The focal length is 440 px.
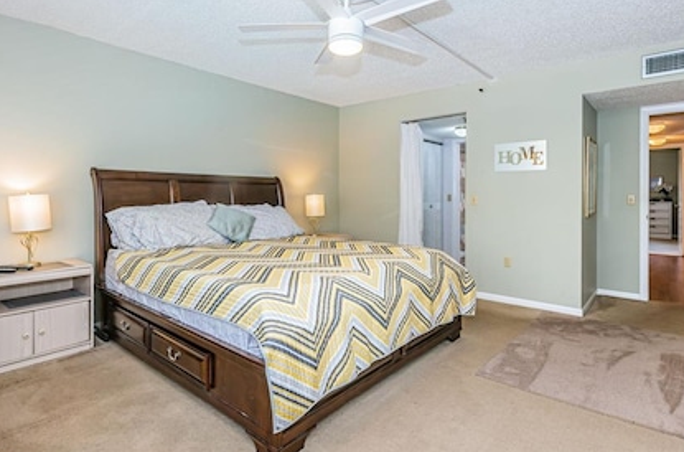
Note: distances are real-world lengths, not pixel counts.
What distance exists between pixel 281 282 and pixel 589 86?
3.71 meters

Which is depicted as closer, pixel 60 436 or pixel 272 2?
pixel 60 436

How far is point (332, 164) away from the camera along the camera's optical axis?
241 inches

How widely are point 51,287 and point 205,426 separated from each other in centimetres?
214

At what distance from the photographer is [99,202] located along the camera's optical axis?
3.64 meters

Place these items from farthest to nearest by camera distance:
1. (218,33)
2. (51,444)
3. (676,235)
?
(676,235), (218,33), (51,444)

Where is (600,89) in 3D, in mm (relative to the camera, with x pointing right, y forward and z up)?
(2387, 4246, 1231)

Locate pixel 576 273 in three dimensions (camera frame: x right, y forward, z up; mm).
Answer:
(2324, 4404, -488)

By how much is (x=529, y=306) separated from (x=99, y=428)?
13.6 feet

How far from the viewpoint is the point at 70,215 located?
3.58 m

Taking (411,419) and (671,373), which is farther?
(671,373)

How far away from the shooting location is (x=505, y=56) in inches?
164

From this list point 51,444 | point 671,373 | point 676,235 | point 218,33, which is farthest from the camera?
point 676,235

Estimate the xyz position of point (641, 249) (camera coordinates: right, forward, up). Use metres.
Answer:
(3.40, 5.06, -0.30)

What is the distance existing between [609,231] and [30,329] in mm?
5907

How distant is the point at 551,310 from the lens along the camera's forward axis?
4.54 metres

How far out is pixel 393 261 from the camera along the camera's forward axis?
2.85m

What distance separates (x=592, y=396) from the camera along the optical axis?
8.45 ft

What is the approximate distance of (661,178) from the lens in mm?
10558

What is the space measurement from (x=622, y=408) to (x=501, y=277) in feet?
8.34

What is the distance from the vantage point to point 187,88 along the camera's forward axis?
4.37 m

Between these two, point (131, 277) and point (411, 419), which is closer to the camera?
point (411, 419)

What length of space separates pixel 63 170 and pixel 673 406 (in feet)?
14.7
